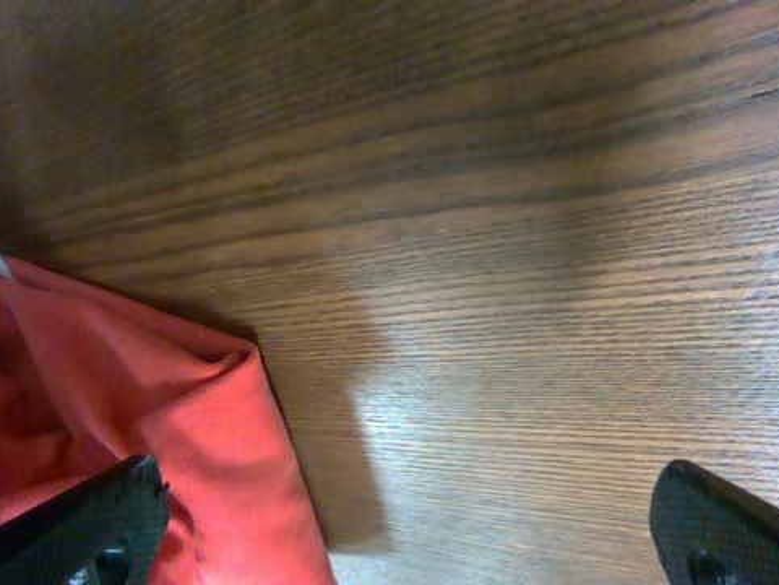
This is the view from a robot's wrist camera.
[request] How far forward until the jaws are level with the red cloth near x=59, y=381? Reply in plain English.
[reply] 0.084 meters forward.
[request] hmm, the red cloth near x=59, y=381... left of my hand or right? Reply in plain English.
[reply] That's left.
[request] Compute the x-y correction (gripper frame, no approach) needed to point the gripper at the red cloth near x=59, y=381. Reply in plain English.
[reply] It's 0.126 meters left and 0.036 meters down in the gripper's frame.
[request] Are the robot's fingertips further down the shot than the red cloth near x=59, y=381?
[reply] Yes.
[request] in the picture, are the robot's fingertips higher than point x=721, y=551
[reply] Yes.
